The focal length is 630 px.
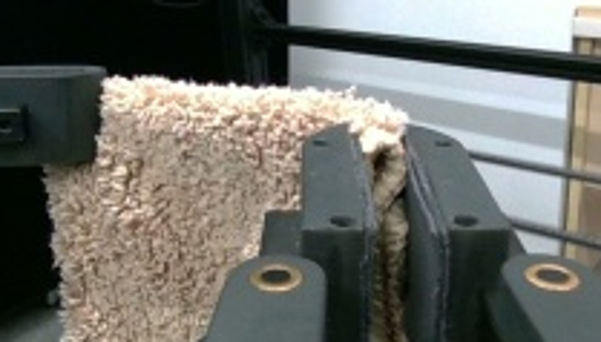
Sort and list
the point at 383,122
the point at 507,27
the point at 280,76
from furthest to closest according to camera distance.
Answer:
the point at 280,76
the point at 507,27
the point at 383,122

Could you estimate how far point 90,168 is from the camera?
170 millimetres

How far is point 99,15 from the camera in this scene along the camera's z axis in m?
1.44

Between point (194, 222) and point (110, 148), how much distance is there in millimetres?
30

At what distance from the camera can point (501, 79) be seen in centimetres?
142.3

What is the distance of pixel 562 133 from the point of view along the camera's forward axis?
4.509 feet

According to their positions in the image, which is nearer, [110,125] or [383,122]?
[383,122]

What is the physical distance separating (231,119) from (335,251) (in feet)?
0.24

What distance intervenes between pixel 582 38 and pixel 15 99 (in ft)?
4.30

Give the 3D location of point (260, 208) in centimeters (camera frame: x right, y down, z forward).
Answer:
(-0.9, 0.9, 14.9)

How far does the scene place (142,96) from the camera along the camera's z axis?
0.16 m

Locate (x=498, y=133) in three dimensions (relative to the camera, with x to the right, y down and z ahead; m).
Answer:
(0.478, -0.091, 1.484)

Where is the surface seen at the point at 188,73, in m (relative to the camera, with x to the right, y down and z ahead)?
(-0.296, -0.261, 1.661)

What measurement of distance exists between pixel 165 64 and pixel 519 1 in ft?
2.86

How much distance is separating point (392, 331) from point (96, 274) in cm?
10.7

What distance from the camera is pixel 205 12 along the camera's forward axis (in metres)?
1.64

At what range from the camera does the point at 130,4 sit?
1.49 m

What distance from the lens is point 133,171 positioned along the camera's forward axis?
0.542 feet

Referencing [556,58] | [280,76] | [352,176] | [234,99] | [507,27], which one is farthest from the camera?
[280,76]

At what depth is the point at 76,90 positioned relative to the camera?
16.1 cm

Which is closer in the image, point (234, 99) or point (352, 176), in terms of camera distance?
point (352, 176)

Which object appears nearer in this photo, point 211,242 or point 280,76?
point 211,242

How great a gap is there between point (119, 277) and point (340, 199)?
0.357 ft
